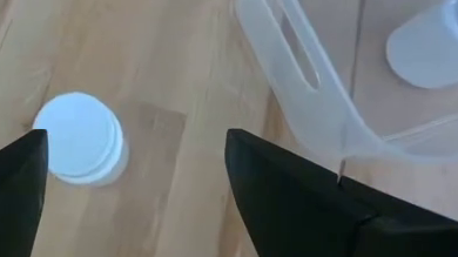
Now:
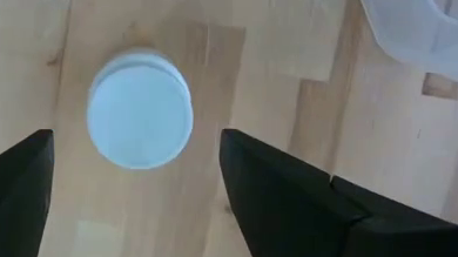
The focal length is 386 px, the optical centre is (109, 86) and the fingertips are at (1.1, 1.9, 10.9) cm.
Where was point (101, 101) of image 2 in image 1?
[54, 122]
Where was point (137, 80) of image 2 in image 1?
[82, 105]
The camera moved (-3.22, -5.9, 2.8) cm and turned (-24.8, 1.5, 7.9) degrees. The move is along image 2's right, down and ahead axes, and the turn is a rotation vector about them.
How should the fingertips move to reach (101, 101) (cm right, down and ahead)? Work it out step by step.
In image 1: (54, 122)
Lens distortion: small
Without the rotation = (54, 122) rotated by (24.8, -1.5, -7.9) degrees = (34, -41)
Disparity in y = -41 − 101 = -142 px
Pixels from centre = -41 − 86 = -127 px
Depth = (focal length × move down − pixels from centre × move ahead) / disparity = (386 × (-5.9) − (-127) × 2.8) / (-142) = (-2277.4 − (-355.6)) / (-142) = -1921.8 / (-142) = 13.5 cm
Right of the camera = (x − centre x) × depth / focal length = (101 − 109) × 13.5 / 386 = -0.3 cm
Down from the camera = (y − centre y) × depth / focal length = (101 − 86) × 13.5 / 386 = 0.5 cm
From the fingertips = (right, down, depth) − fingertips = (-0.3, 0.5, 13.5) − (1.1, 1.9, 10.9) = (-1.4, -1.4, 2.6) cm
Between the fingers? no
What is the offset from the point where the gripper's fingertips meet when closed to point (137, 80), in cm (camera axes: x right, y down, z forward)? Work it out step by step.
In image 1: (82, 105)
Lens distortion: small
Without the rotation = (82, 105) rotated by (24.8, -1.5, -7.9) degrees = (60, -65)
Disparity in y = -65 − 80 = -145 px
Pixels from centre = -65 − 86 = -151 px
Depth = (focal length × move down − pixels from centre × move ahead) / disparity = (386 × (-5.9) − (-151) × 2.8) / (-145) = (-2277.4 − (-422.8)) / (-145) = -1854.6 / (-145) = 12.8 cm
Right of the camera = (x − centre x) × depth / focal length = (137 − 109) × 12.8 / 386 = 0.9 cm
Down from the camera = (y − centre y) × depth / focal length = (80 − 86) × 12.8 / 386 = -0.2 cm
From the fingertips = (right, down, depth) − fingertips = (0.9, -0.2, 12.8) − (1.1, 1.9, 10.9) = (-0.2, -2.1, 1.9) cm
Between the fingers? no
